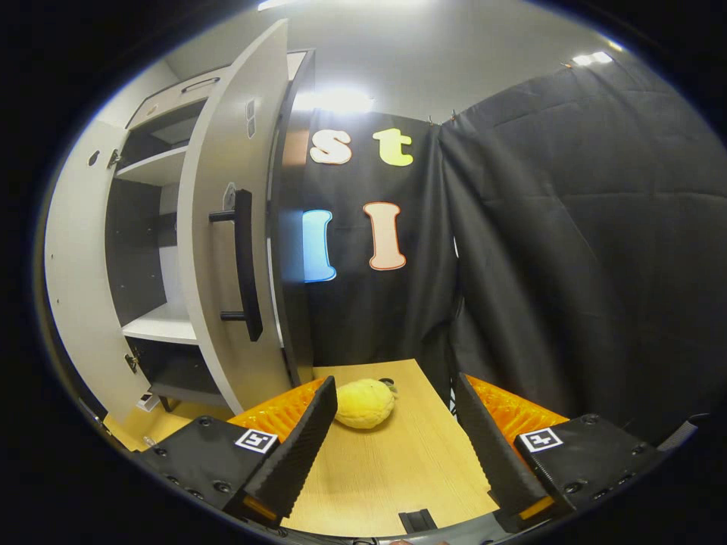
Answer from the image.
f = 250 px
Of the surface at [514, 200] and the surface at [597, 245], the lower depth value goes to the surface at [597, 245].
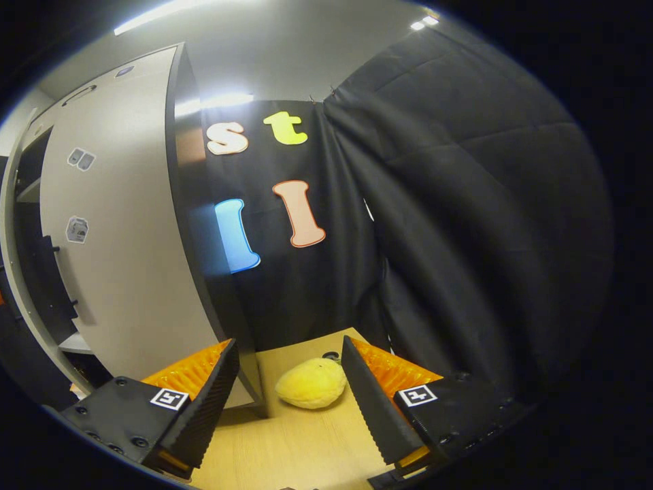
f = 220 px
Of the surface at [452, 341] and the surface at [161, 249], the lower depth value goes to the surface at [161, 249].
